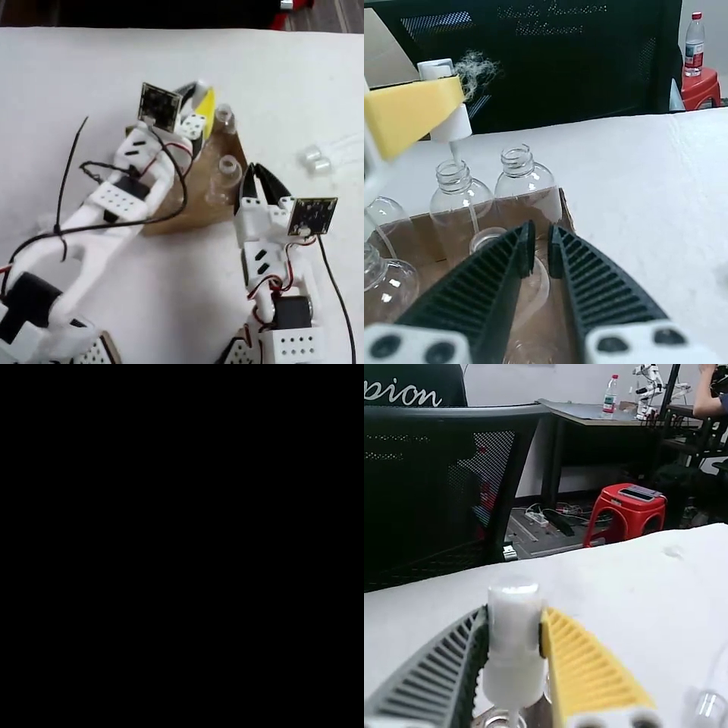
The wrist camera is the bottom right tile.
Seen from the camera, pixel (501, 381) lies at a depth of 6.7 ft.
Of the two, pixel (674, 462) and pixel (632, 383), the farther is pixel (632, 383).
From the look of it, pixel (539, 490) is 8.4 ft from the camera.
Comparing pixel (633, 543) with pixel (508, 641), the object at greater depth is pixel (633, 543).
The range from the camera to pixel (723, 566) is 1.7 ft.
The actual distance between pixel (508, 641) and pixel (674, 462) is close to 6.7 ft.
